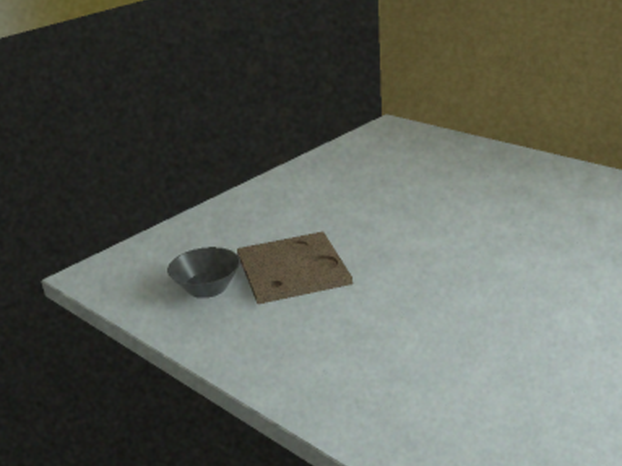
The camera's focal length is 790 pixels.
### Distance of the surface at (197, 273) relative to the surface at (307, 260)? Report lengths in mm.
Approx. 160 millimeters

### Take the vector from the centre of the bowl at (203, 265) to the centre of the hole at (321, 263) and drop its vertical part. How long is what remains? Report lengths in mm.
Approx. 165 millimeters

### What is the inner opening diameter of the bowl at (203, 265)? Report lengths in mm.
Approx. 97 millimeters

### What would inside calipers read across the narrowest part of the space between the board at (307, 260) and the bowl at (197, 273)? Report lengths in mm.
Approx. 18 millimeters

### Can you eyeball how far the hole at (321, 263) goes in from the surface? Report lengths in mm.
Approx. 6 millimeters

